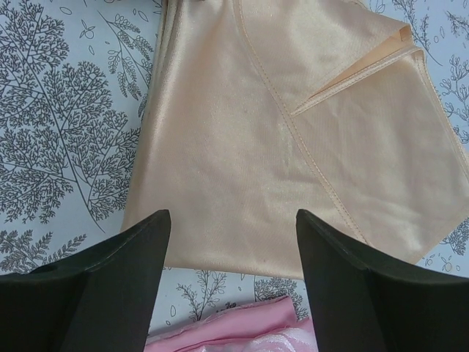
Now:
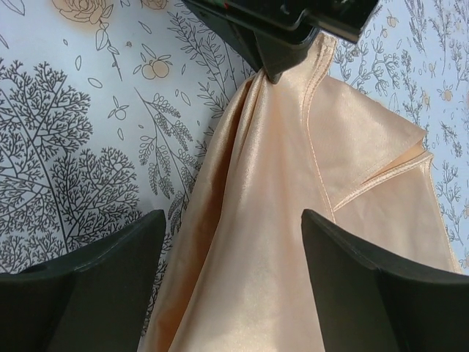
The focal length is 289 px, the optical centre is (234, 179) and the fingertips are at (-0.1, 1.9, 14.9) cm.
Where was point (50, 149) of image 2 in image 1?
[39, 65]
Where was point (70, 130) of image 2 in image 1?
[52, 50]
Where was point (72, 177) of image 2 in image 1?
[58, 85]
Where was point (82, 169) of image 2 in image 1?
[65, 79]
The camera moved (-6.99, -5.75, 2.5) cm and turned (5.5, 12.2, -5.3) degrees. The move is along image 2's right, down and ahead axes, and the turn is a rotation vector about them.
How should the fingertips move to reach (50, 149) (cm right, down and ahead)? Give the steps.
In image 1: (39, 65)
Lens distortion: small
Without the rotation = (39, 65) rotated by (-5.5, -12.2, 5.3) degrees = (-43, 55)
Disparity in y = 55 - 149 = -94 px
Pixels from centre = 55 - 179 = -124 px
Depth = (focal length * move down - pixels from centre * move ahead) / disparity = (289 * (-5.75) - (-124) * 2.5) / (-94) = (-1661.75 - (-310)) / (-94) = -1351.75 / (-94) = 14.4 cm
Right of the camera = (x - centre x) * depth / focal length = (50 - 234) * 14.4 / 289 = -9.2 cm
Down from the camera = (y - centre y) * depth / focal length = (149 - 179) * 14.4 / 289 = -1.5 cm
From the fingertips = (right, down, depth) - fingertips = (-9.2, -1.5, 14.4) - (-0.1, 1.9, 14.9) = (-9.1, -3.4, -0.5) cm
Would closing now pinch that exact spot? no
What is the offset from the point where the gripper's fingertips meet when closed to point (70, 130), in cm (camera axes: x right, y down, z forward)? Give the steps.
In image 1: (52, 50)
Lens distortion: small
Without the rotation = (52, 50) rotated by (-5.5, -12.2, 5.3) degrees = (-23, 42)
Disparity in x = -23 - 70 = -93 px
Pixels from centre = -23 - 234 = -257 px
Depth = (focal length * move right - pixels from centre * move ahead) / disparity = (289 * (-6.99) - (-257) * 2.5) / (-93) = (-2020.11 - (-642.5)) / (-93) = -1377.61 / (-93) = 14.8 cm
Right of the camera = (x - centre x) * depth / focal length = (70 - 234) * 14.8 / 289 = -8.4 cm
Down from the camera = (y - centre y) * depth / focal length = (130 - 179) * 14.8 / 289 = -2.5 cm
From the fingertips = (right, down, depth) - fingertips = (-8.4, -2.5, 14.8) - (-0.1, 1.9, 14.9) = (-8.3, -4.4, -0.1) cm
Would closing now pinch that exact spot? no
